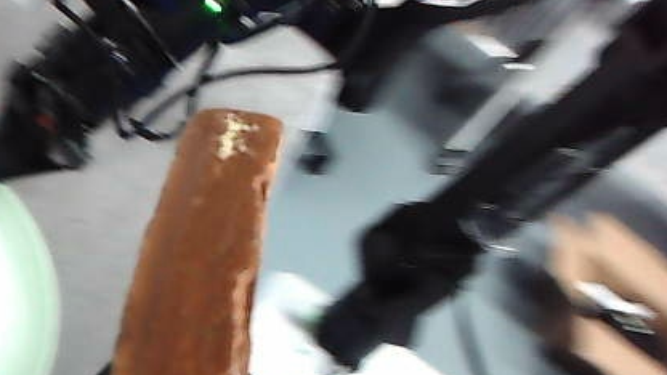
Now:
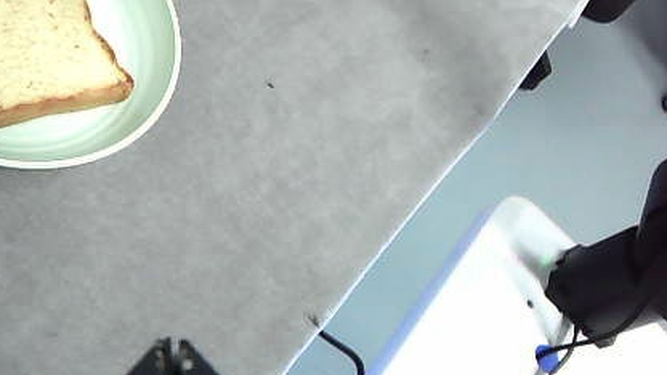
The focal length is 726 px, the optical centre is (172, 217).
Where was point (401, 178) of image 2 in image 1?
hidden
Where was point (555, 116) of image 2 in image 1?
[347, 192]
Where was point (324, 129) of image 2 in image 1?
[124, 248]
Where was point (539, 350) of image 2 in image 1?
out of view
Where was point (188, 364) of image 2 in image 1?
on the gripper
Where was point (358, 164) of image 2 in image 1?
hidden
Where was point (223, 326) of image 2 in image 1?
out of view
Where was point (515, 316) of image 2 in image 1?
[293, 364]
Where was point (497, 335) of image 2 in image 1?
out of view
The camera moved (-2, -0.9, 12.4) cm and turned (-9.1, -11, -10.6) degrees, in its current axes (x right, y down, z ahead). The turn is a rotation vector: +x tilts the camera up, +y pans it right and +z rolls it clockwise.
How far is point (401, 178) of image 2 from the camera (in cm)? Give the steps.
Match in image 1: hidden, so can't triangulate
Estimated depth ≈ 49.8 cm
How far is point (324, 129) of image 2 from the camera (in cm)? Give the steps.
Match in image 1: (124, 248)
Lens distortion: small
Without the rotation = (124, 248) rotated by (9.1, 11, 10.6) degrees = (269, 136)
Shift in x = 269 − 324 = -55 px
Pixels from centre = 269 − 172 = 97 px
Depth = (focal length × move right − pixels from centre × move ahead) / shift = (726 × (-2) − 97 × 12.4) / (-55) = (-1452 − 1202.8) / (-55) = -2654.8 / (-55) = 48.3 cm
